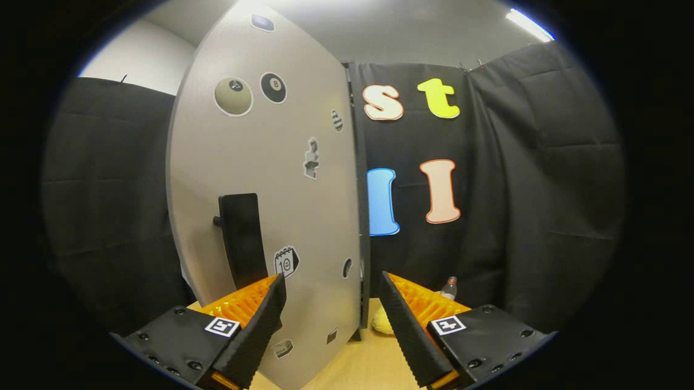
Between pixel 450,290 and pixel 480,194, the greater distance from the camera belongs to pixel 480,194.
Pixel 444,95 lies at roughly 0.860 m from the camera.
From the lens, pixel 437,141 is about 0.852 m away.
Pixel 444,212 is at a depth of 0.827 m.
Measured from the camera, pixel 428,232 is 0.828 m away.
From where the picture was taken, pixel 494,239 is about 0.774 m away.
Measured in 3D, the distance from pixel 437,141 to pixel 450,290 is 0.732 m.
